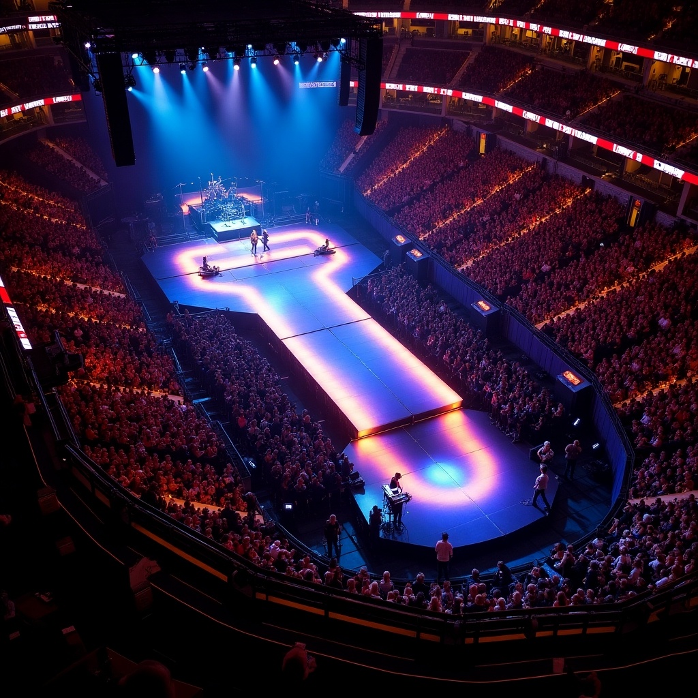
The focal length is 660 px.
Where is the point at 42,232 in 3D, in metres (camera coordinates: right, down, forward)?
(-12.08, -4.61, 25.94)

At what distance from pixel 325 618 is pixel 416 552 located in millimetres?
9544

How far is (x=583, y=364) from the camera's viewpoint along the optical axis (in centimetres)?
2019

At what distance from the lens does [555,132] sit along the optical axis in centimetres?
3250

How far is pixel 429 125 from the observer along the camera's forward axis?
37281mm

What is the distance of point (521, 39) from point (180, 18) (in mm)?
22356

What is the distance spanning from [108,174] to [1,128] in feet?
18.7

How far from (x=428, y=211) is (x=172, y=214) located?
14.5 meters

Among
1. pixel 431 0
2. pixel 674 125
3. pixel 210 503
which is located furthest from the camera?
pixel 431 0

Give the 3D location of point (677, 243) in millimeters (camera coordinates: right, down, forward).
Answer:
(11304, -3651, 22656)

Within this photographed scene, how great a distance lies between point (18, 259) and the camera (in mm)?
22938

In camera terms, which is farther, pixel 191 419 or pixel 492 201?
pixel 492 201

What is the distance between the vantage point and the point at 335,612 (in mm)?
6867

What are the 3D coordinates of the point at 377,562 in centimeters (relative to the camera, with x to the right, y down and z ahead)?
(70, 515, 1590)

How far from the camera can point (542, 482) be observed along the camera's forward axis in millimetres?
16625

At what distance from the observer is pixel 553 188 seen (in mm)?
28531

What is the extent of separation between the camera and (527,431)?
19359 millimetres

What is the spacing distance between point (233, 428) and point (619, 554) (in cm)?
1090

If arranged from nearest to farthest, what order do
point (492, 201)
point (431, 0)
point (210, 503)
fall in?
point (210, 503) → point (492, 201) → point (431, 0)

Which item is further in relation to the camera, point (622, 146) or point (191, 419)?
point (622, 146)

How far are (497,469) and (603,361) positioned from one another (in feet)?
15.2

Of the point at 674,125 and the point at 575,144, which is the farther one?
the point at 575,144

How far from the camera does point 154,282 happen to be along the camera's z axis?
29125 millimetres
